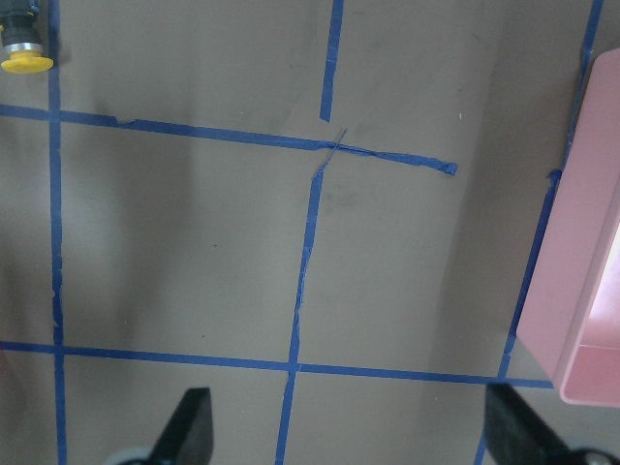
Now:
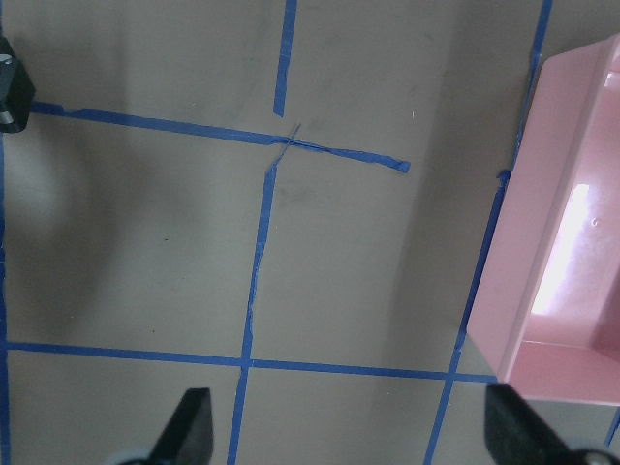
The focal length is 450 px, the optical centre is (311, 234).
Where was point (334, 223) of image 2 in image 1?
[381, 227]
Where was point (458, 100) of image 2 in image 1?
[507, 100]
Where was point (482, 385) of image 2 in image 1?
[533, 390]
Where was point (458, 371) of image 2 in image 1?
[508, 376]
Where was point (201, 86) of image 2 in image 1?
[248, 94]
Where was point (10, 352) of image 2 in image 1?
[66, 356]
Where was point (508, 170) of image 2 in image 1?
[558, 170]
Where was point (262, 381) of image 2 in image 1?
[308, 385]
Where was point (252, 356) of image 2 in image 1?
[299, 361]
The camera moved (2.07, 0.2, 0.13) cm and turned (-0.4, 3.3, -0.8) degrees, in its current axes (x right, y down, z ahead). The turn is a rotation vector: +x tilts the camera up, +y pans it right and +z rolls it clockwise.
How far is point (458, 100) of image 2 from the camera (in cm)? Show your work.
Same point in image 1: (507, 100)
Lens distortion: small
Corrected for the turn = (507, 100) rotated by (0.4, -3.3, 0.8) degrees = (479, 102)
Disparity in x = 479 - 458 = 21 px
Pixels from centre = 479 - 311 = 168 px
Depth = (focal length * move right - pixels from centre * move ahead) / disparity = (450 * 2.07 - 168 * 0.13) / 21 = (931.5 - 21.84) / 21 = 909.66 / 21 = 43.3 cm
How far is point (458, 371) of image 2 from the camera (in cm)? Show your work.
Same point in image 1: (508, 376)
Lens distortion: small
Corrected for the turn = (508, 376) rotated by (0.4, -3.3, 0.8) degrees = (476, 372)
Disparity in x = 476 - 458 = 18 px
Pixels from centre = 476 - 311 = 165 px
Depth = (focal length * move right - pixels from centre * move ahead) / disparity = (450 * 2.07 - 165 * 0.13) / 18 = (931.5 - 21.45) / 18 = 910.05 / 18 = 50.6 cm
